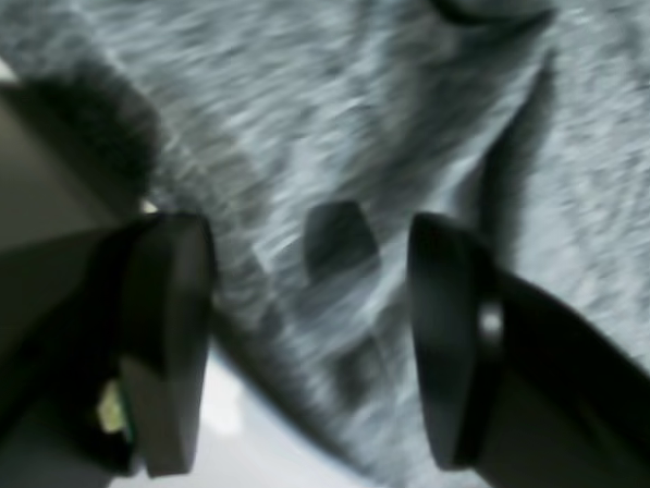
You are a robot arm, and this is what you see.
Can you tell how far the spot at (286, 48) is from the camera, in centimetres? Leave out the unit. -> 12.0
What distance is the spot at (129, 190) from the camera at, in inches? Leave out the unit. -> 4.8
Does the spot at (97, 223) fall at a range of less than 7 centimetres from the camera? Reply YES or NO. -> NO
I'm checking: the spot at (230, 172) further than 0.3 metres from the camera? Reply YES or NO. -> NO
